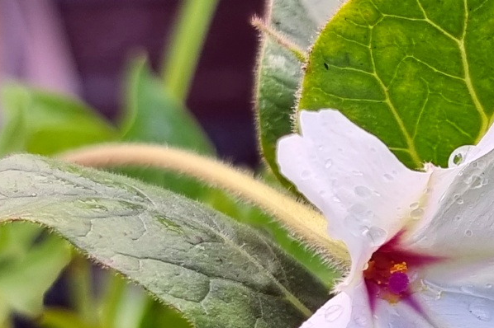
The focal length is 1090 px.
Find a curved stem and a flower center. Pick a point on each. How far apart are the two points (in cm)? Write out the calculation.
Curved stem: at (219, 179), depth ≈ 9.2 cm
Flower center: at (387, 275), depth ≈ 8.6 cm
Gap across the image ≈ 1.6 cm
Depth gap = 9.2 - 8.6 = 0.6 cm
Distance = √(gap across the image² + depth gap²) = √(1.6² + 0.6²) = 1.7 cm
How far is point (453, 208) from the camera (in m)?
0.081
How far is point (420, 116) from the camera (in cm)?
8.9
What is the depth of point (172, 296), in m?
0.077
